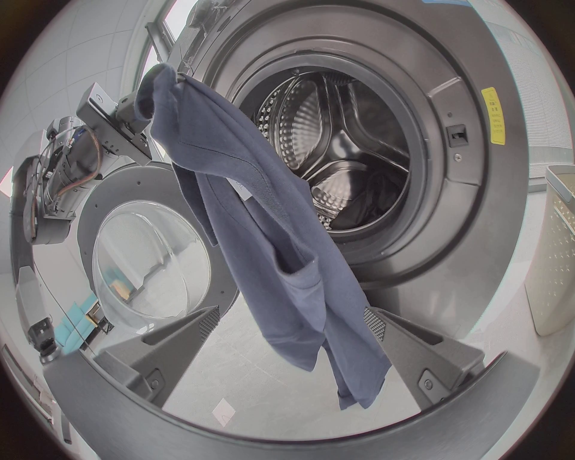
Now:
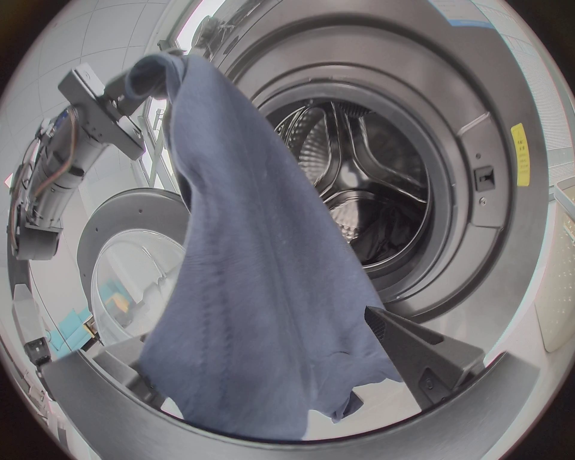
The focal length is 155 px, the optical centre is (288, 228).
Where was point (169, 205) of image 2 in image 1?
[167, 175]
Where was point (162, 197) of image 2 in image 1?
[160, 169]
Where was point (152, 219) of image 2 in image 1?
[150, 190]
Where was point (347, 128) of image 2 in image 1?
[338, 102]
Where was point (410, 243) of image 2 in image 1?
[394, 206]
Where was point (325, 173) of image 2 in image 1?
[316, 145]
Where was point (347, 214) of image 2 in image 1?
[340, 188]
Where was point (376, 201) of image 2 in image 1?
[367, 172]
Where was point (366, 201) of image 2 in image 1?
[357, 173]
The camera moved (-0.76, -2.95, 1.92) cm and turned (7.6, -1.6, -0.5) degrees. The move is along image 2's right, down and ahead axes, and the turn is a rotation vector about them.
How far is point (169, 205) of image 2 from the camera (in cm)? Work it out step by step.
In image 1: (167, 175)
Lens distortion: too large to triangulate
Depth ≈ 25.2 cm
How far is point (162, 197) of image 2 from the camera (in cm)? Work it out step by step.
In image 1: (160, 169)
Lens distortion: too large to triangulate
Depth ≈ 24.6 cm
